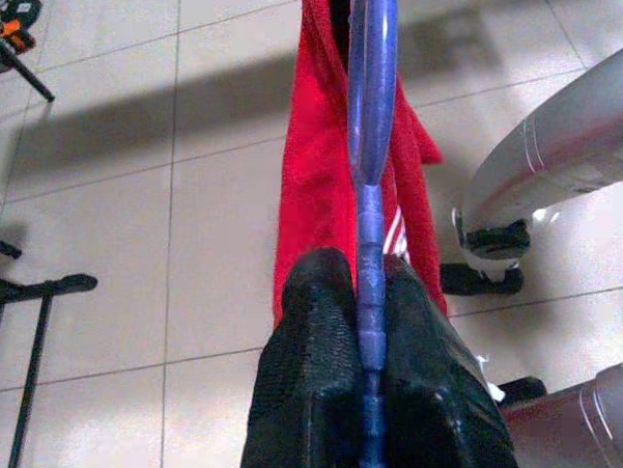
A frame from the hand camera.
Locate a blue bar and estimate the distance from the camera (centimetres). (x=367, y=144), 7.4 cm
